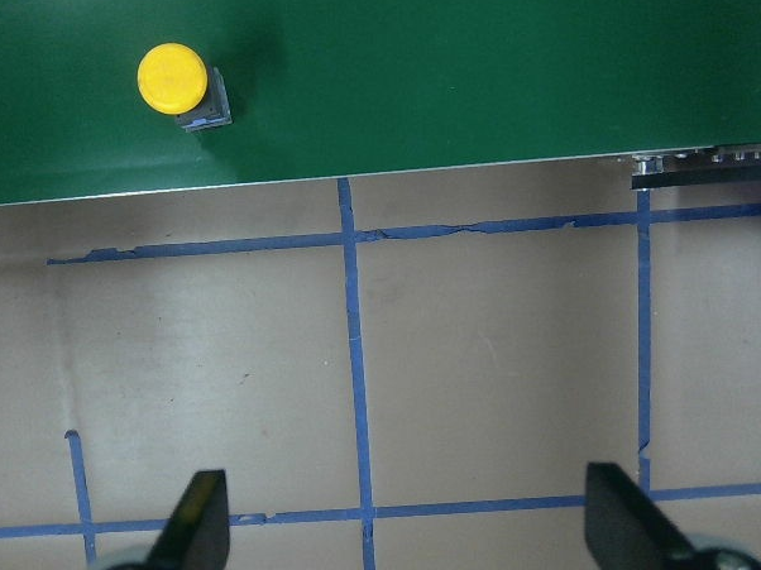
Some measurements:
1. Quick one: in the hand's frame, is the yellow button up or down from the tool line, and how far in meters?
Approximately 0.150 m up.
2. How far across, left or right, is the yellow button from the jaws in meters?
Probably 0.123 m to the left.
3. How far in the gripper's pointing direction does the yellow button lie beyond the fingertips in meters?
About 0.206 m along the axis.
